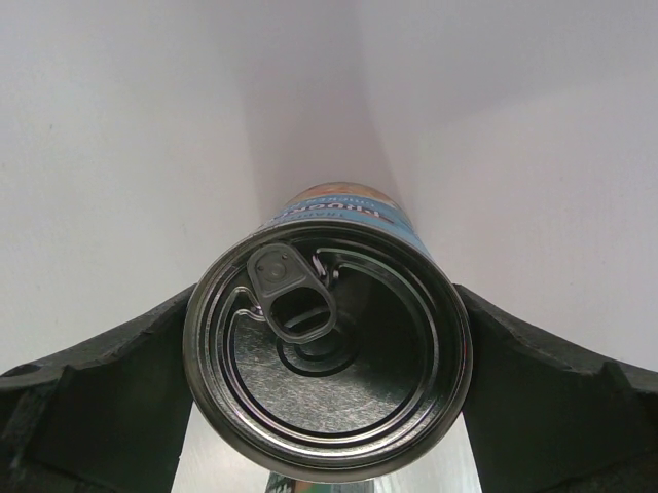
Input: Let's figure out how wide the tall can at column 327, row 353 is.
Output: 83 millimetres
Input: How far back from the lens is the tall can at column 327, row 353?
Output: 121 millimetres
